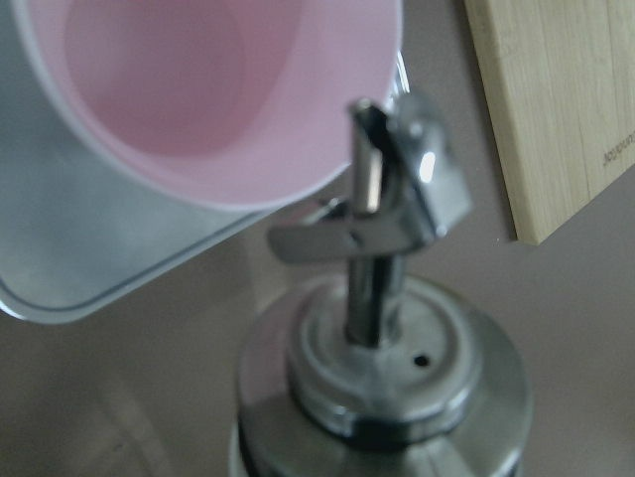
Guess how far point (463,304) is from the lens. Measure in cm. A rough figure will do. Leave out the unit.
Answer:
14
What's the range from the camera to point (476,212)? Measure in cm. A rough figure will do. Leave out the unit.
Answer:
31
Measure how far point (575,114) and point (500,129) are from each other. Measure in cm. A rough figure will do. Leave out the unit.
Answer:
6
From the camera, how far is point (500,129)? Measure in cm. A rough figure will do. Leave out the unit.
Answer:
30
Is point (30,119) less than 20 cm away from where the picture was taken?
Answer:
Yes
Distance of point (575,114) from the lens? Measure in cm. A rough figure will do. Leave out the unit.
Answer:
32
